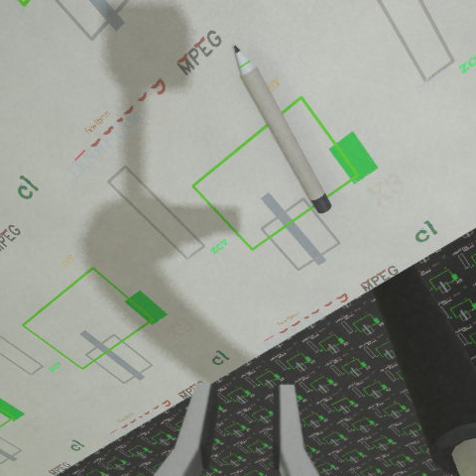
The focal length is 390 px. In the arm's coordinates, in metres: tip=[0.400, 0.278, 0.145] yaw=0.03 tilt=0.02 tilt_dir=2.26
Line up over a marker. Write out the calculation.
Marker: pixel (283, 132)
Spot straight below the gripper: (266, 191)
Offset right in the image ≈ 0.012 m
Offset up in the image ≈ 0.048 m
Image right, in the arm's axes = (cos(yaw), sin(yaw)) = (cos(0.03), sin(0.03)) = (1.000, 0.030)
Image up, in the arm's axes = (-sin(yaw), cos(yaw)) = (-0.030, 1.000)
Move = offset right × image right + offset up × image up = 0.012 × (1.000, 0.030) + 0.048 × (-0.030, 1.000) = (0.011, 0.048) m
Target = tip + move = (0.400, 0.278) + (0.011, 0.048) = (0.411, 0.326) m
Length of the move = √(0.011² + 0.048²) = 0.049 m
Lined up before the move (within 0.02 m)? 0.049 ≥ 0.02, so no
